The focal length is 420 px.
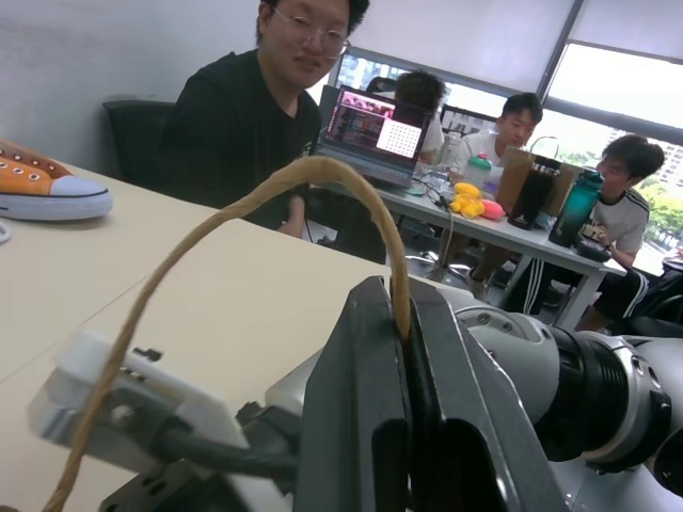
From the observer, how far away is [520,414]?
2.41 inches

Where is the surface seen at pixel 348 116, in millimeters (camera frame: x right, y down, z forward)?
(30, -463, 1377)

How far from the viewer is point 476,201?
1.194m

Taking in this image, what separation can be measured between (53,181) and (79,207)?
60 mm

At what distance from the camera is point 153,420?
0.431 ft

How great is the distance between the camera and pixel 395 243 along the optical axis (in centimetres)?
7.6

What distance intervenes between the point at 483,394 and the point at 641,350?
243mm

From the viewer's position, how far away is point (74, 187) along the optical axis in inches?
21.86

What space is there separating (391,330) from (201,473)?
4.12 inches

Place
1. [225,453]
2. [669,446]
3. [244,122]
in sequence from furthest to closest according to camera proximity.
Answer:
[244,122] > [669,446] > [225,453]

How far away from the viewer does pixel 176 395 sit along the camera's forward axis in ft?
0.453

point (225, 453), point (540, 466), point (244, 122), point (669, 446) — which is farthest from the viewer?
point (244, 122)

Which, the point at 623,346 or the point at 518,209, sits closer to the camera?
the point at 623,346

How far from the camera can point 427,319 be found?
0.235 ft

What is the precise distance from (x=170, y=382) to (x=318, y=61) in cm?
87.2

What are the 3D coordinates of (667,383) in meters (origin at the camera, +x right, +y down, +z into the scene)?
(0.177, 0.068, 0.225)

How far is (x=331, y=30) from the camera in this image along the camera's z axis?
2.792ft

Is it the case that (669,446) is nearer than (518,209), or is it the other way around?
(669,446)

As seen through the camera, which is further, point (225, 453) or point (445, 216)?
point (445, 216)

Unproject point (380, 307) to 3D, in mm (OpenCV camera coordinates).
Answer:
(7, 9, 75)

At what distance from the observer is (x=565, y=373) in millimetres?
215

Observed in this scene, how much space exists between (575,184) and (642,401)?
1.036 meters

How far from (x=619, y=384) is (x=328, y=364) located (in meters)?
0.215
